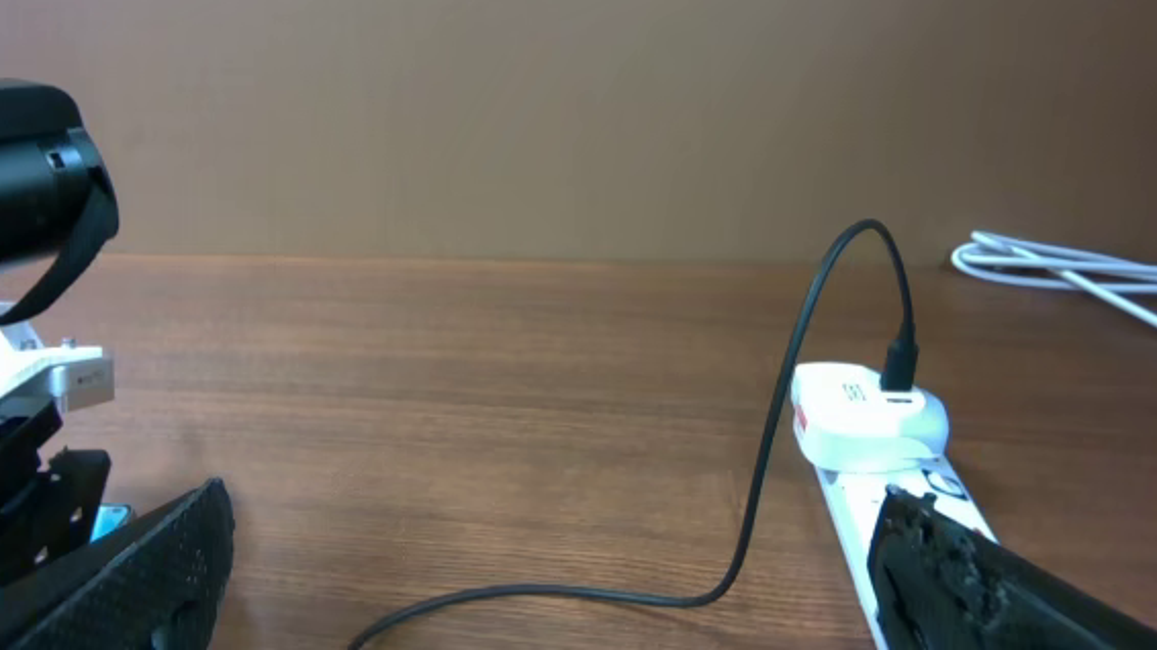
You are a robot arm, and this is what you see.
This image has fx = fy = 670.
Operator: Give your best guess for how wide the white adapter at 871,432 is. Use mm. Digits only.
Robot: 73
